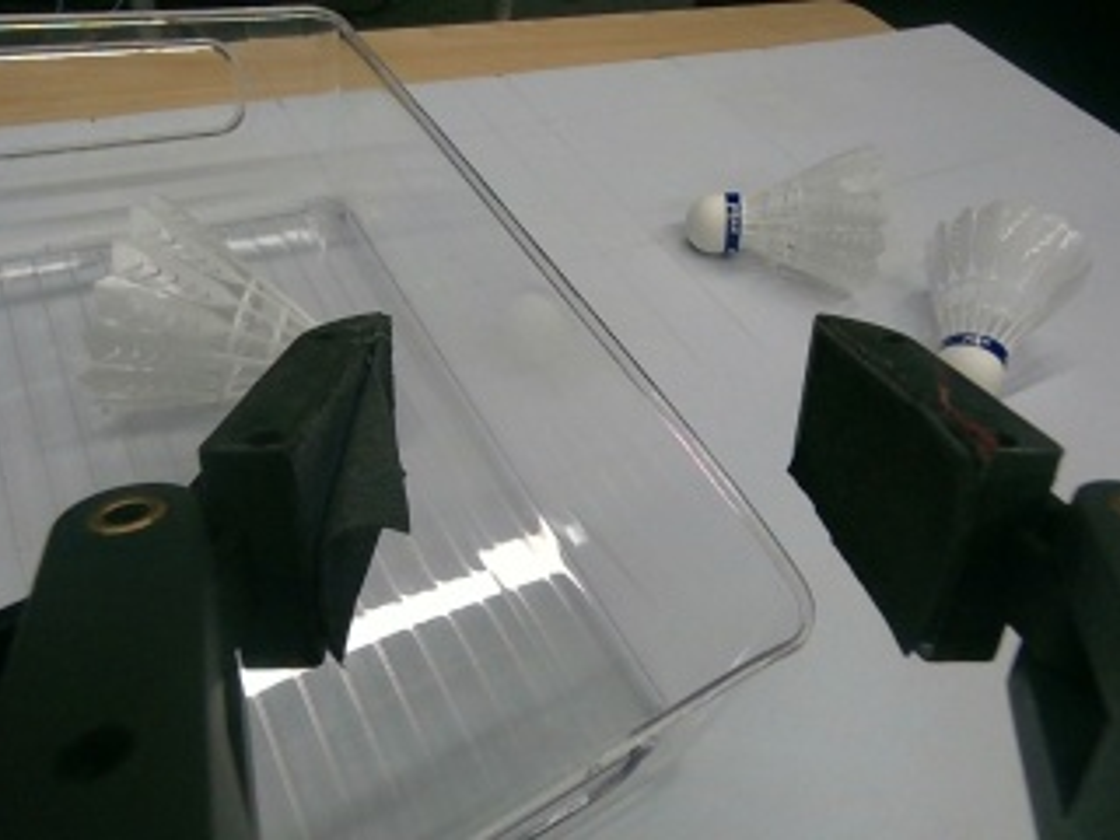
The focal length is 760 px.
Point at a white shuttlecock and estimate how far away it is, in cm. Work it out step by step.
Location: (1006, 253)
Endpoints: (943, 341), (1044, 211)
Size in the image = sqrt((1044 - 943)^2 + (341 - 211)^2) = 165 px
Physical size ≈ 6.4 cm
Depth = focal length * physical size / size in the image = 760 * 6.4 / 165 = 29.5 cm
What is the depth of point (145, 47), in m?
0.239
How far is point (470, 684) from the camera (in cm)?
19.7
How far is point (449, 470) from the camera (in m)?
0.240
